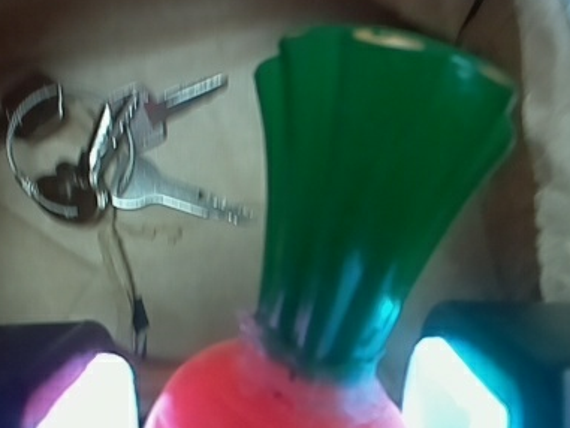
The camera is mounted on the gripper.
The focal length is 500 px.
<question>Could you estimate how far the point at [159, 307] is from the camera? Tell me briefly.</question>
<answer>The depth is 20.5 cm.</answer>
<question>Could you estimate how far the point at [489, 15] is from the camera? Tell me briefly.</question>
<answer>The depth is 12.5 cm.</answer>
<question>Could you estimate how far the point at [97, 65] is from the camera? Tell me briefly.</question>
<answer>The depth is 19.3 cm.</answer>
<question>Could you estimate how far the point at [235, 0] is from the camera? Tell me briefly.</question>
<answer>The depth is 19.6 cm.</answer>
